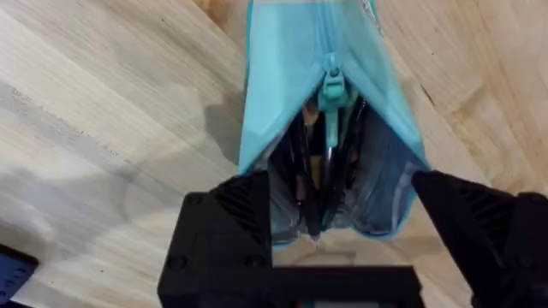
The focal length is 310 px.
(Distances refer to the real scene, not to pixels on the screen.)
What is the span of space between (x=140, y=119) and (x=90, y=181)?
0.257 ft

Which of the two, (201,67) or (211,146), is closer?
(201,67)

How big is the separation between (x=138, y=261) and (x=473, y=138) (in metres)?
0.37

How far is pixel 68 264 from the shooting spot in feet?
1.05

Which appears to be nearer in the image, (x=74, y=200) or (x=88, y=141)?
(x=88, y=141)

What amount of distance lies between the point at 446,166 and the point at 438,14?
159mm

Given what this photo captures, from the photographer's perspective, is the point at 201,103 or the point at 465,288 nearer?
the point at 201,103

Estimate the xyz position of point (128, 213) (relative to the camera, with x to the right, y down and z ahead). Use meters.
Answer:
(-0.138, 0.054, 0.301)

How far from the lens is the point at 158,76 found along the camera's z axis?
0.24 m

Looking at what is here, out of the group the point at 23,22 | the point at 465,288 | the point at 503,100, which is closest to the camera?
the point at 23,22

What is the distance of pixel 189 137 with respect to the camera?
272 mm

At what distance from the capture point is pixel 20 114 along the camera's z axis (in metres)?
0.24

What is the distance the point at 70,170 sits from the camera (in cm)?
27.0

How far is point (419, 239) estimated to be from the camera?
0.39 metres

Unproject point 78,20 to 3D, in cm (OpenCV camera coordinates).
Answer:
(-13.4, -9.5, 21.6)

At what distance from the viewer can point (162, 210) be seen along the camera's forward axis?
0.31m

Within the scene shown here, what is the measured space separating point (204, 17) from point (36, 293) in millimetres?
336

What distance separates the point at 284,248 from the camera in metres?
0.36

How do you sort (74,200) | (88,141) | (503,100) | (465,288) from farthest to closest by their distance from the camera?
(465,288), (503,100), (74,200), (88,141)

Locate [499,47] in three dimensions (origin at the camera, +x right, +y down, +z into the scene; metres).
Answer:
(0.202, -0.097, 0.276)

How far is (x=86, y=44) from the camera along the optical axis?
224 mm

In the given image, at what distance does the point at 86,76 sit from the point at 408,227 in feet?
1.19

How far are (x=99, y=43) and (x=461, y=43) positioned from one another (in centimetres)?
29.1
